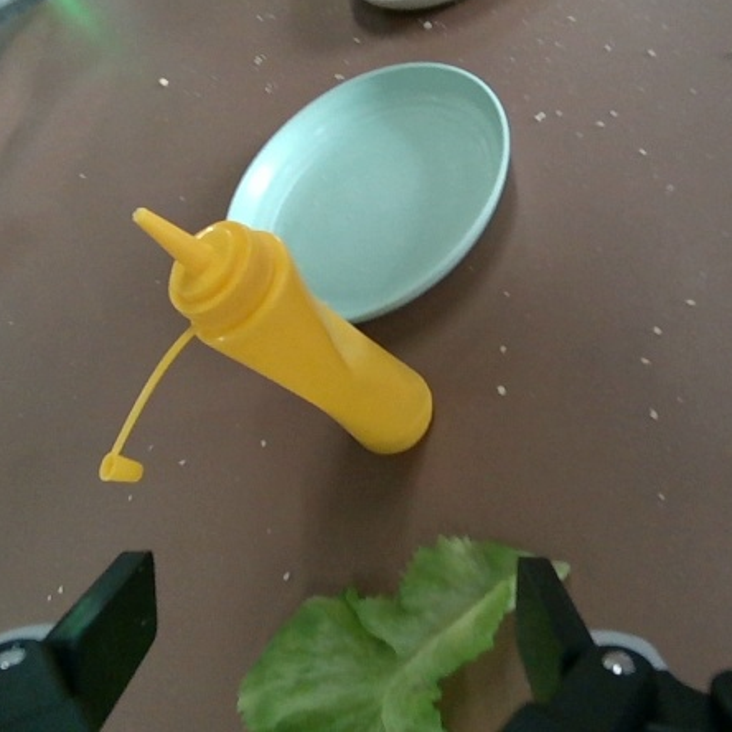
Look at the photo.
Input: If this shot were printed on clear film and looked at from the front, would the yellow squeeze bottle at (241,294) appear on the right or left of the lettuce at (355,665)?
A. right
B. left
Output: B. left
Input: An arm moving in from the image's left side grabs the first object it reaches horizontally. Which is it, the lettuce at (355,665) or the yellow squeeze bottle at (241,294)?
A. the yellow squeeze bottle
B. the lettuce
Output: A. the yellow squeeze bottle
